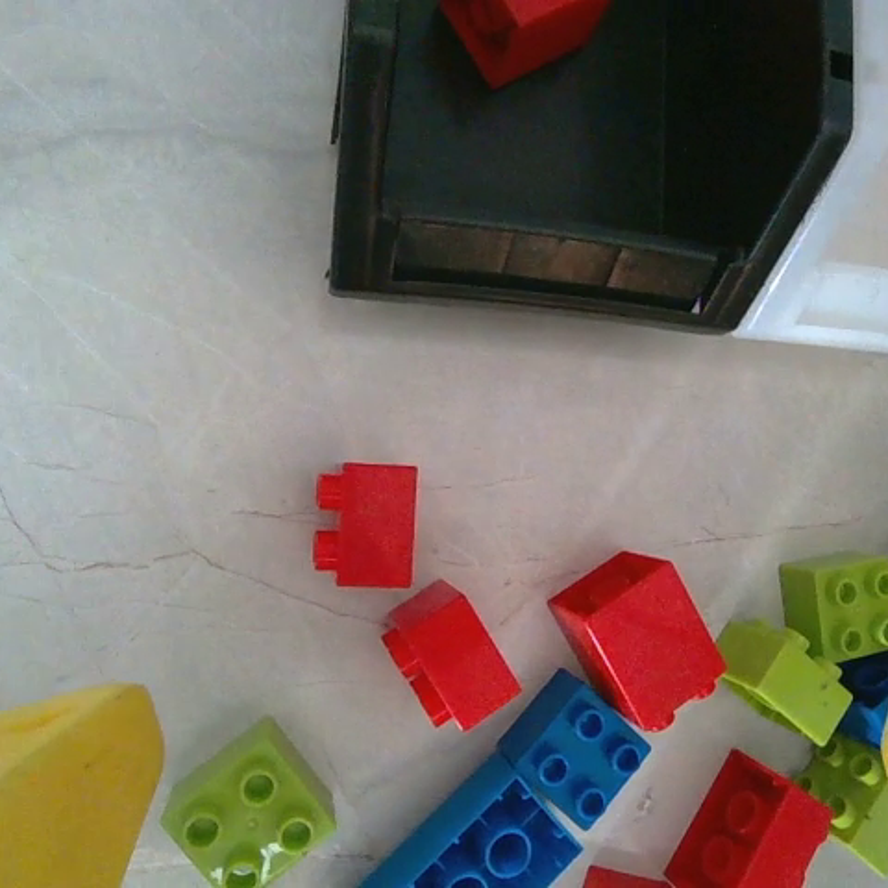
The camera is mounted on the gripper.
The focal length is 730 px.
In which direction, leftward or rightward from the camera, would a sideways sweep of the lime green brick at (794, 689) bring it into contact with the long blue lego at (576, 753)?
Leftward
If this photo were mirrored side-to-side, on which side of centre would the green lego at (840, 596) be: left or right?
Left
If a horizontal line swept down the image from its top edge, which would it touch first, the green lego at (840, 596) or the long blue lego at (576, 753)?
The green lego
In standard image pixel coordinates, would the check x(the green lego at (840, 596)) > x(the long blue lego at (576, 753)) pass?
Yes
